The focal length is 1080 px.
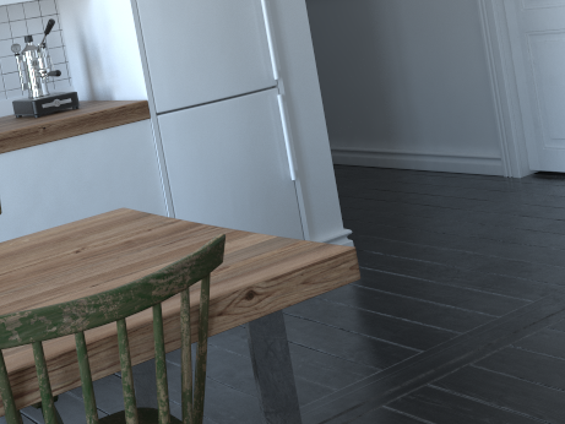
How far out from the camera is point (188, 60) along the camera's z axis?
4.22 metres

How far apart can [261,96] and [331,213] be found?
0.67 meters

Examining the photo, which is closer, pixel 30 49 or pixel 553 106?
pixel 30 49

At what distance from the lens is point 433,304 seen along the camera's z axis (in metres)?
3.98

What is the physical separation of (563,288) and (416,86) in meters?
2.63

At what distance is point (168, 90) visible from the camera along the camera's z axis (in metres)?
4.20

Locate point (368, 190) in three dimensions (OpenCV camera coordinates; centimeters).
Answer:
(49, -12, 615)

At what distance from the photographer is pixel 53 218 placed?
4004 millimetres

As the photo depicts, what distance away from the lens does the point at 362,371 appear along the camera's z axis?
347 cm

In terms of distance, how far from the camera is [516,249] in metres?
4.47

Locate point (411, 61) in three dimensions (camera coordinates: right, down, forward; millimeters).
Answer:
(758, -879, 6285)

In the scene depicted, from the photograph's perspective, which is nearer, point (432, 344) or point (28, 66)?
point (432, 344)

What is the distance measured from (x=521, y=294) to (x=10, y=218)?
184cm

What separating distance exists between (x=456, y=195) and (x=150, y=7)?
2.18 m

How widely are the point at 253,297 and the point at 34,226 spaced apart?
7.18 feet

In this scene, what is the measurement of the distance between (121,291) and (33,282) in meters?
0.63

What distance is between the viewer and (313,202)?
4721 mm

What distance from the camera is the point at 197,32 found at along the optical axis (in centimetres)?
423

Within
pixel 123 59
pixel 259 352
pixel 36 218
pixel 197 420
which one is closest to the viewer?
pixel 197 420

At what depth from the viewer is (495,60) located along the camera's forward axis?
5.67 meters

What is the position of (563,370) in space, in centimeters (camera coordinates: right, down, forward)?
(81, 45, 319)

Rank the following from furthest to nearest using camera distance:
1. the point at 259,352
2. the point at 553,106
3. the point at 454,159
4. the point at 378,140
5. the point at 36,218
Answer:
the point at 378,140, the point at 454,159, the point at 553,106, the point at 36,218, the point at 259,352
